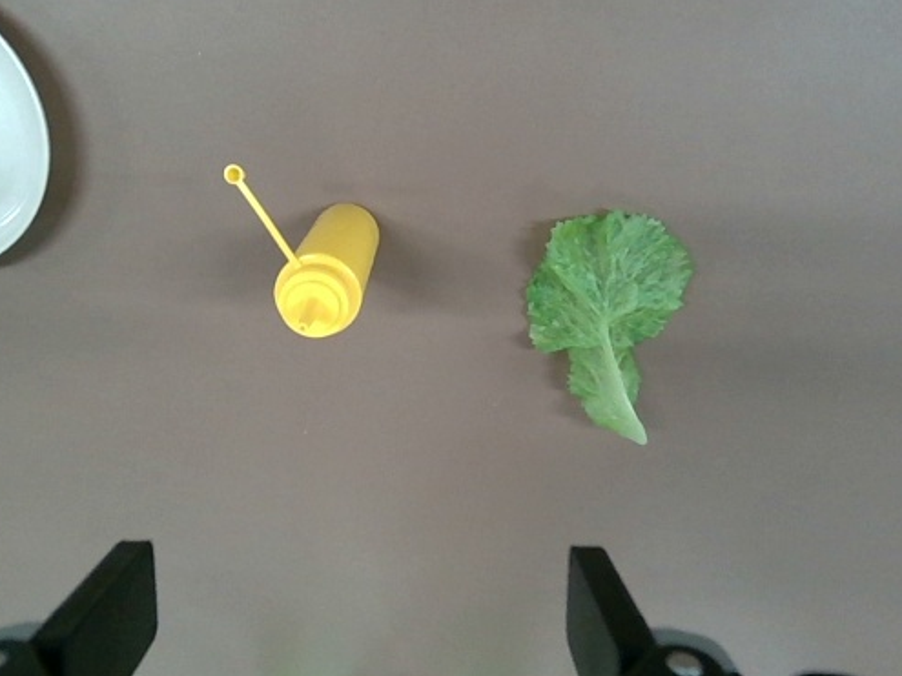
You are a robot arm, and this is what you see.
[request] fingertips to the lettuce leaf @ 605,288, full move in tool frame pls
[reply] 0.149 m to the right, 0.032 m up, 0.341 m forward.
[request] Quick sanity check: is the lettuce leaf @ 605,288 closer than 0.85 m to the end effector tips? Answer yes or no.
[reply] Yes.
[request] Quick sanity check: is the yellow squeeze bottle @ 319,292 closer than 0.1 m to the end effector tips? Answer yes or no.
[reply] No.
